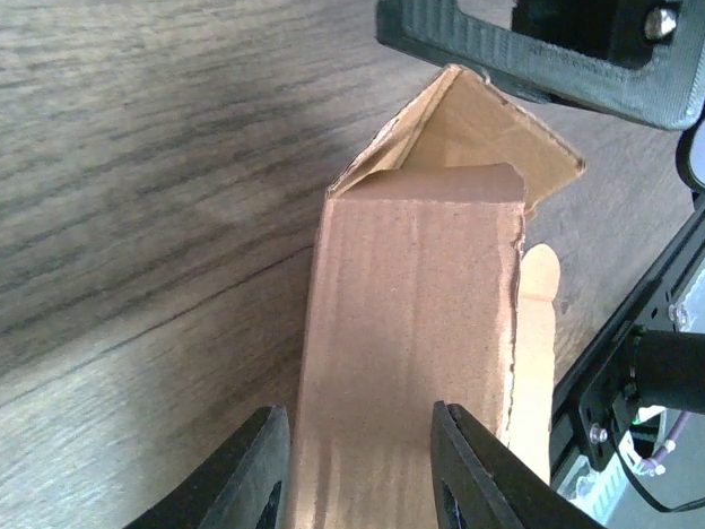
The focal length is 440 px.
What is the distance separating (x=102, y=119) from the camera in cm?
15.5

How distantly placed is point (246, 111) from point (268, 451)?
149 millimetres

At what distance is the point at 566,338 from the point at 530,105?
0.573 ft

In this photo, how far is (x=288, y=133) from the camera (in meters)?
0.20

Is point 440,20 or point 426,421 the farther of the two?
point 440,20

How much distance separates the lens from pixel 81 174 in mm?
151

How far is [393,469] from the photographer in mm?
91

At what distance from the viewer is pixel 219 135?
0.590 feet

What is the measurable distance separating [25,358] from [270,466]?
106 mm

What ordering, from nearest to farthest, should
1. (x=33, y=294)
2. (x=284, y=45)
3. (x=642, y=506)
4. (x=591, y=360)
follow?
(x=33, y=294), (x=284, y=45), (x=591, y=360), (x=642, y=506)

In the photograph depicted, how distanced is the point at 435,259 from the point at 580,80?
6.4 centimetres

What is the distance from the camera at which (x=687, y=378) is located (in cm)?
32.3

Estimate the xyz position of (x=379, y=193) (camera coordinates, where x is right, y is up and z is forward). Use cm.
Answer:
(0.6, 1.6, 10.3)

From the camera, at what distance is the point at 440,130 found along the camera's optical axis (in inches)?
4.88

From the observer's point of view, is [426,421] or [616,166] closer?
[426,421]

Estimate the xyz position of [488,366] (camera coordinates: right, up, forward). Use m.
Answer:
(0.029, -0.022, 0.093)

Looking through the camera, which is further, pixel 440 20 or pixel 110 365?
pixel 110 365

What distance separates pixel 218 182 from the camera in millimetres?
179

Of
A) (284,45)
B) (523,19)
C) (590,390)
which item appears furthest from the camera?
(590,390)

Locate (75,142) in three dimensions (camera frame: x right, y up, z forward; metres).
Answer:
(-0.094, 0.041, 0.150)

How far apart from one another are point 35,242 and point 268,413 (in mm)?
108

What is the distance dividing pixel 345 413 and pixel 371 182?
0.05 meters

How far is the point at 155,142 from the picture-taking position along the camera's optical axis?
0.542 feet
